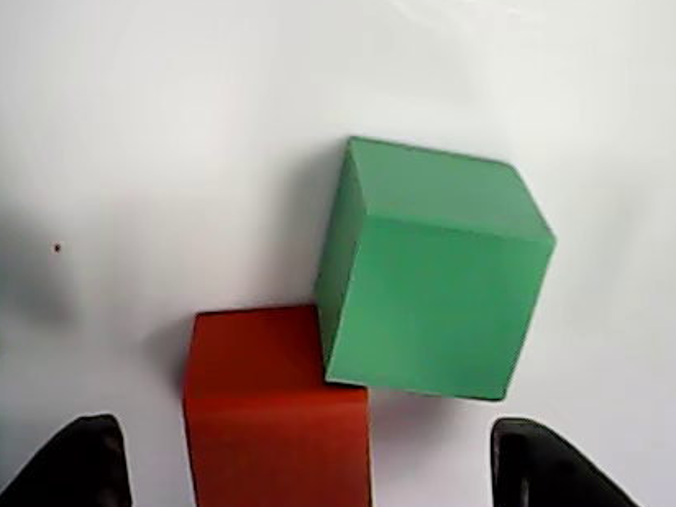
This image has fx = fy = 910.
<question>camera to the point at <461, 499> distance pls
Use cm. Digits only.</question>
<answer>13.3</answer>
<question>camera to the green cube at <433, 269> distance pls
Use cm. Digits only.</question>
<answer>9.4</answer>
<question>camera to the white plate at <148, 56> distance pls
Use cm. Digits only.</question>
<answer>10.4</answer>
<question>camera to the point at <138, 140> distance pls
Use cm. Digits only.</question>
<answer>10.9</answer>
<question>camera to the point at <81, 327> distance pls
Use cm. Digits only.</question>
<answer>11.9</answer>
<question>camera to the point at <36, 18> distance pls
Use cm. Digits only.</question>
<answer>10.1</answer>
